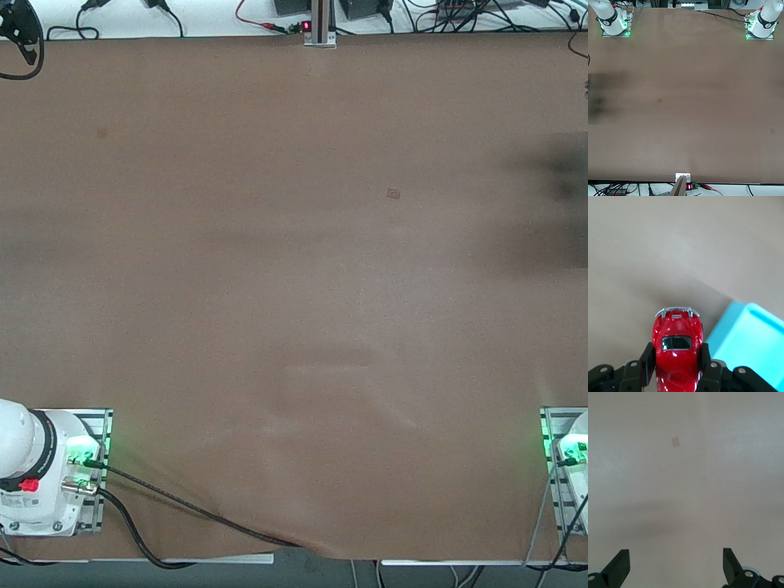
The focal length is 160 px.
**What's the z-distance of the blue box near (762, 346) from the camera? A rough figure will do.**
15 inches

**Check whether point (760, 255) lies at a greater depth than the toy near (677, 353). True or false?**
true

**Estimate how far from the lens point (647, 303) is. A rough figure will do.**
14 inches

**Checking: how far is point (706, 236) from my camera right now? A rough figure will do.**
14 inches

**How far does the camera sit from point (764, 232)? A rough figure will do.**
14 inches

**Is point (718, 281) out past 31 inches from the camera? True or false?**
false

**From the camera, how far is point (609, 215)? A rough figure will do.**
13 inches

